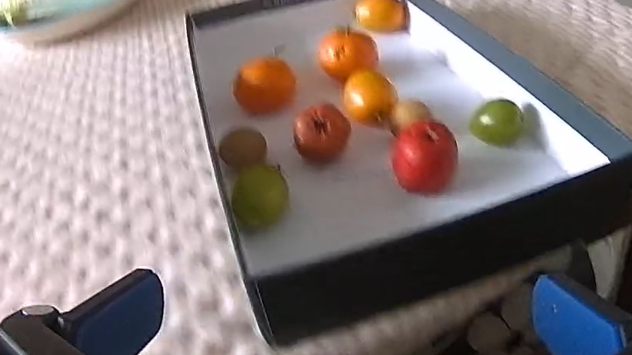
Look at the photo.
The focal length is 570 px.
Question: If you had to point to where the red apple is, would you point left or right of centre?
Answer: right

Question: To stop the brown kiwi from being pushed sideways into the red apple, which side of the brown kiwi should a stopper go on, right or left, as the camera sees it?
Answer: right

